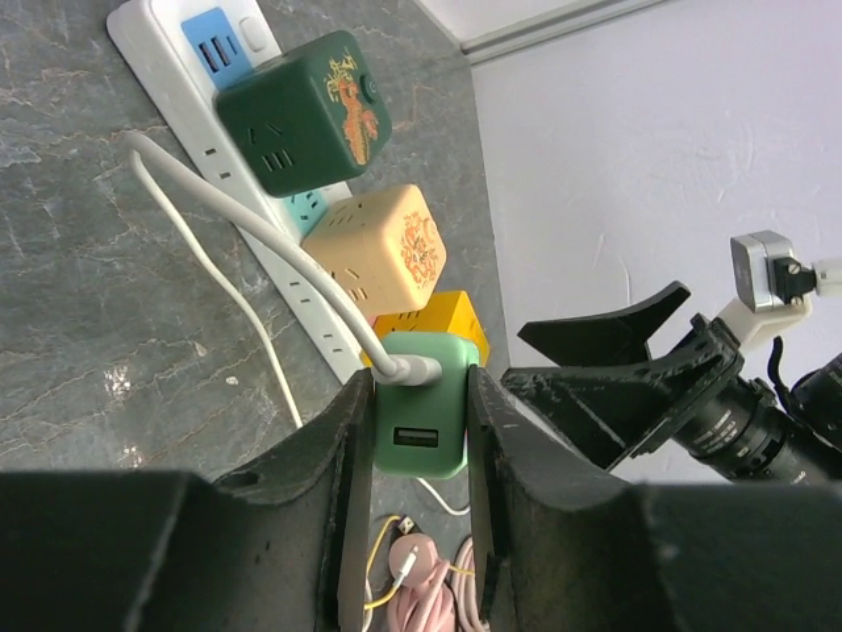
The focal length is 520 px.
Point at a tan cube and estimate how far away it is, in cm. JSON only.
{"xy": [378, 242], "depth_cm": 26.3}
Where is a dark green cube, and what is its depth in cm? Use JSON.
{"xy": [308, 121], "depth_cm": 22.9}
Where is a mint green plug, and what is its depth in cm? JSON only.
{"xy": [419, 437], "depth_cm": 13.9}
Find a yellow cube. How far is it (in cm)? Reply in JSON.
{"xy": [449, 312], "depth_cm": 32.6}
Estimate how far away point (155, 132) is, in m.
0.24
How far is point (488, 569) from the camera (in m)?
0.08
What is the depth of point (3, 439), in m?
0.18
